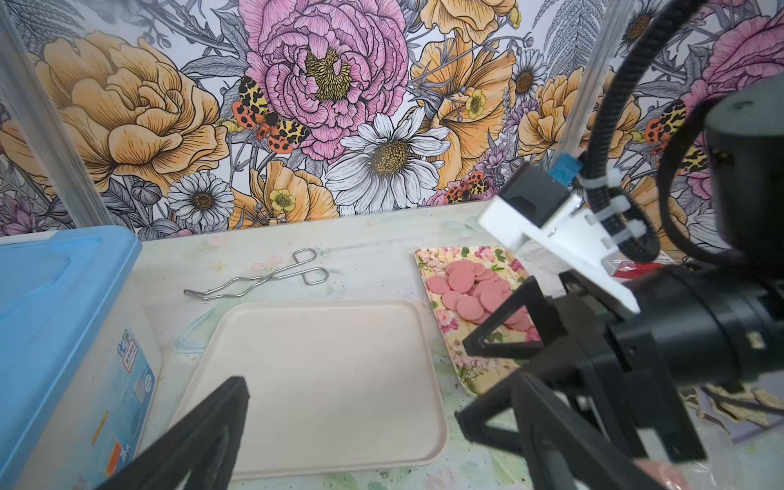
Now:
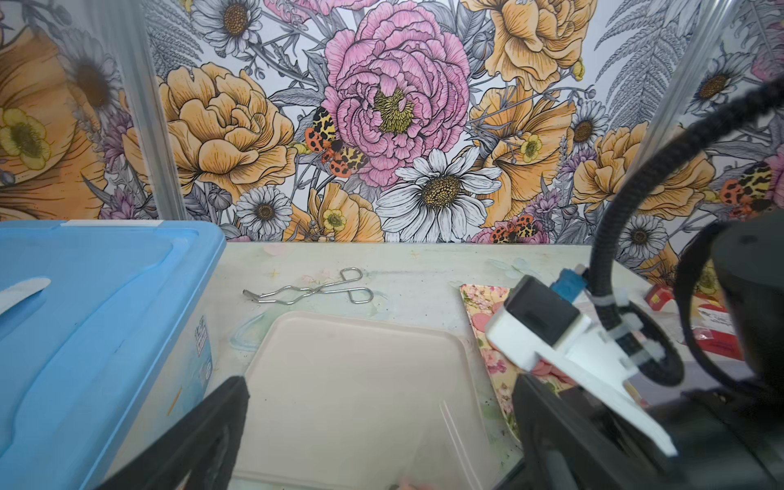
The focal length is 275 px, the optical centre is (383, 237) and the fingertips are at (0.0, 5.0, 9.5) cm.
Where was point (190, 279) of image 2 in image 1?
[94, 293]
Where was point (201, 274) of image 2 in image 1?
[108, 285]
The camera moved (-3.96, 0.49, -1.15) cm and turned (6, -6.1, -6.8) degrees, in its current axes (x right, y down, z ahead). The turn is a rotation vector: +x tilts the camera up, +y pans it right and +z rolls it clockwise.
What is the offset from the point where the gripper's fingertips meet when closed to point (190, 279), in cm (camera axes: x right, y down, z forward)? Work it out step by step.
Match in image 1: (94, 293)
Lens distortion: small
With the camera's turn undone = (94, 293) rotated by (-6, 6.1, 6.8) degrees = (139, 286)
Disparity in x = 139 - 190 = -51 px
Pixels from centre = 139 - 383 = -244 px
Depth = (focal length × move right - pixels from centre × move ahead) / disparity = (275 × (-3.96) - (-244) × (-1.15)) / (-51) = (-1089 - 280.6) / (-51) = -1369.6 / (-51) = 26.9 cm
Right of the camera ≈ -18.8 cm
Down from the camera ≈ 3.9 cm
From the fingertips = (right, down, depth) - fingertips = (-18.8, 3.9, 26.9) - (0.0, 5.0, 9.5) = (-18.8, -1.1, 17.4) cm
Is that point where the fingertips would close? no
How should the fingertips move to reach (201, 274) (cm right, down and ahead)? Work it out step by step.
Match in image 1: (108, 285)
Lens distortion: small
With the camera's turn undone = (108, 285) rotated by (-6, 6.1, 6.8) degrees = (152, 280)
Disparity in x = 152 - 201 = -49 px
Pixels from centre = 152 - 383 = -231 px
Depth = (focal length × move right - pixels from centre × move ahead) / disparity = (275 × (-3.96) - (-231) × (-1.15)) / (-49) = (-1089 - 265.65) / (-49) = -1354.65 / (-49) = 27.6 cm
Right of the camera = (x - centre x) × depth / focal length = (201 - 383) × 27.6 / 275 = -18.3 cm
Down from the camera = (y - centre y) × depth / focal length = (274 - 237) × 27.6 / 275 = 3.7 cm
From the fingertips = (right, down, depth) - fingertips = (-18.3, 3.7, 27.6) - (0.0, 5.0, 9.5) = (-18.3, -1.3, 18.1) cm
Is that point where the fingertips would close? no
